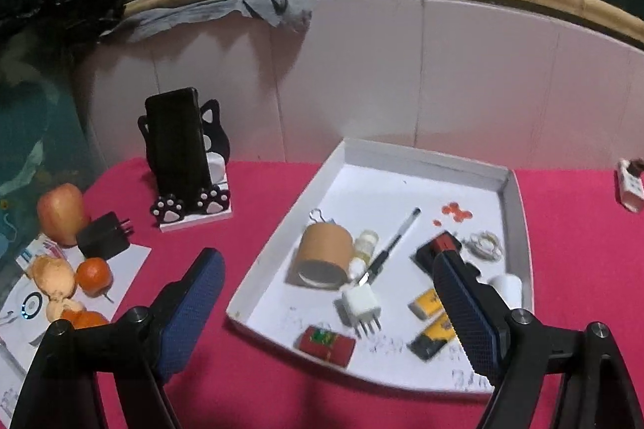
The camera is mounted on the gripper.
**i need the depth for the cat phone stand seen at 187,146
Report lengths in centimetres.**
approximately 35.6 cm

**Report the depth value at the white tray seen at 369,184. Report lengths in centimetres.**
approximately 41.8 cm

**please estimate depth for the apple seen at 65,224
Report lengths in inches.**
approximately 11.3 in

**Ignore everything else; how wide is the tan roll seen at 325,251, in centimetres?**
approximately 4.8 cm

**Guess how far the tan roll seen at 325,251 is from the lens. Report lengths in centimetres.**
approximately 26.4 cm

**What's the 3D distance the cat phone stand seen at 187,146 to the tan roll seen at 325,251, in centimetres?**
approximately 22.3 cm

